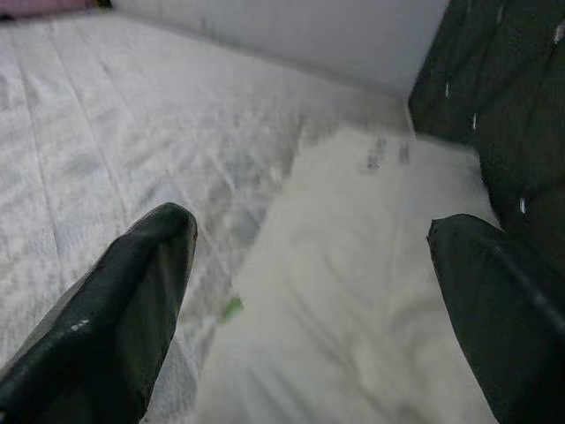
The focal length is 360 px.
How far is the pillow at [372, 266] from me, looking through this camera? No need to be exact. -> Approximately 35 cm.
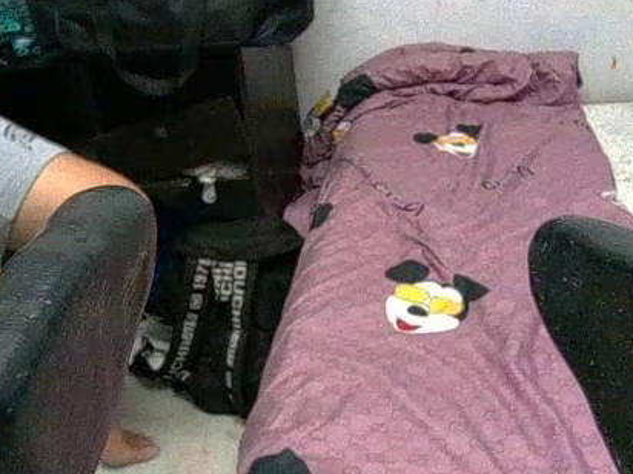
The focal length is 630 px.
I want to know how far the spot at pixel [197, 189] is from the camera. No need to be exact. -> Depth: 117 cm.
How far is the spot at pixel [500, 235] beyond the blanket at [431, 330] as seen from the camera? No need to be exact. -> Something like 14 cm.
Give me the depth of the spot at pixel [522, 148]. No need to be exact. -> Its depth is about 106 cm.
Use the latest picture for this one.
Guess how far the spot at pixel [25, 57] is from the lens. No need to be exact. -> Roughly 108 cm.
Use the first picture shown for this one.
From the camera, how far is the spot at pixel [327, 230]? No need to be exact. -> 41 cm.
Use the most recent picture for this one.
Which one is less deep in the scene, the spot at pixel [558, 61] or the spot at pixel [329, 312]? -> The spot at pixel [329, 312] is in front.
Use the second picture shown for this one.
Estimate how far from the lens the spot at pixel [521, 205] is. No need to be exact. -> Around 90 cm.
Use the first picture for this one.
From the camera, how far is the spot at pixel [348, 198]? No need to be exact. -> I'd estimate 45 cm.
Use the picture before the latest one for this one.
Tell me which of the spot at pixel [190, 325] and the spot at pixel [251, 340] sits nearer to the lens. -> Going with the spot at pixel [251, 340].
